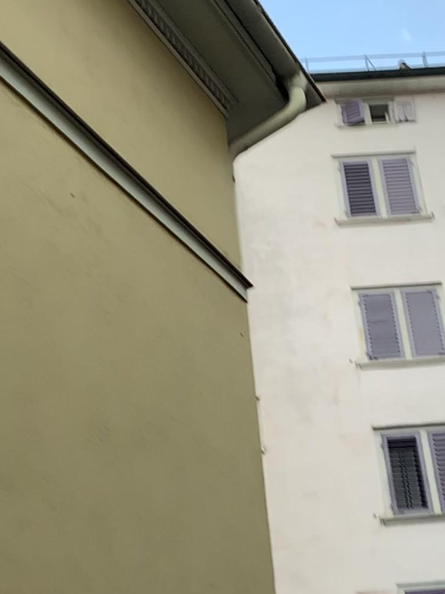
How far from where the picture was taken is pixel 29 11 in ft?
14.5

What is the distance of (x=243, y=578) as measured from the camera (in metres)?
4.45

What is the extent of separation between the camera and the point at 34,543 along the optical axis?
320cm

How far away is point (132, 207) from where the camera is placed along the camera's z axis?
15.3ft

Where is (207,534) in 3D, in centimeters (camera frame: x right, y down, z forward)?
(-7, 107, 428)

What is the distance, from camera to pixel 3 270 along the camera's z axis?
358 cm

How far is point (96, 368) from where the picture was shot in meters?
3.90

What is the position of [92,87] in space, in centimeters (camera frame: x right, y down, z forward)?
(-62, -100, 473)

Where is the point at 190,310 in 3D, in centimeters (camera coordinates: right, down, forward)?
(-16, 7, 493)

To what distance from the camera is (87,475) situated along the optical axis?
11.8 ft

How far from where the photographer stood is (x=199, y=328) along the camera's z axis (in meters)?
4.95

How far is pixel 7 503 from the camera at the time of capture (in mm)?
3156
